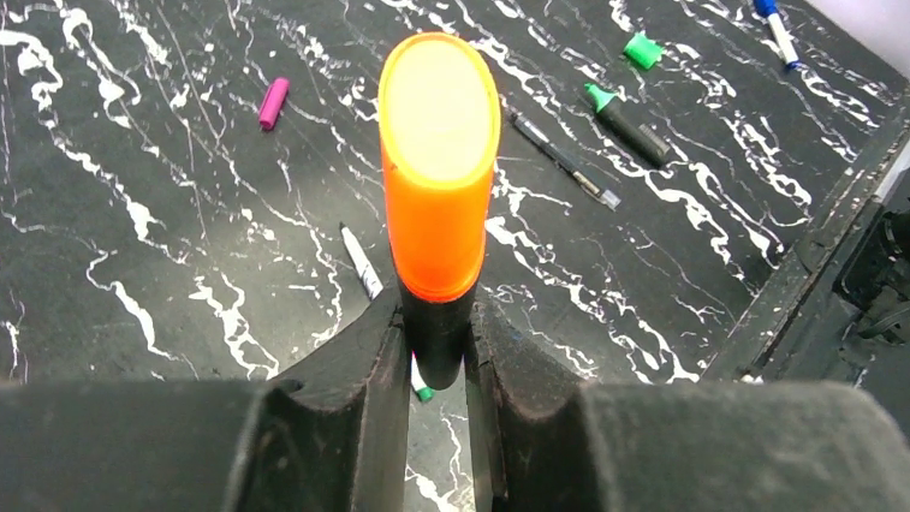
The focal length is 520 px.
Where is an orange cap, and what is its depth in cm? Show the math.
Position in the image: (439, 109)
Edges: (385, 167), (493, 167)
Size in pixels = 493 - 385 = 108 px
Actual size: about 1.4 cm
Distance = focal length * actual size / size in pixels = 520 * 1.4 / 108 = 6.7 cm
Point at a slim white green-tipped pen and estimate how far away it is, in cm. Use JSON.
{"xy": [364, 271], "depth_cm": 35.5}
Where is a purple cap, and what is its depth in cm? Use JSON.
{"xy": [280, 85], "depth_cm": 40.0}
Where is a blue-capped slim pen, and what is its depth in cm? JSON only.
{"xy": [765, 4], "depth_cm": 58.3}
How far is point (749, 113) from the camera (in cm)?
51.3
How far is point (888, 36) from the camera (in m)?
0.615
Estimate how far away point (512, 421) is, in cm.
6.8
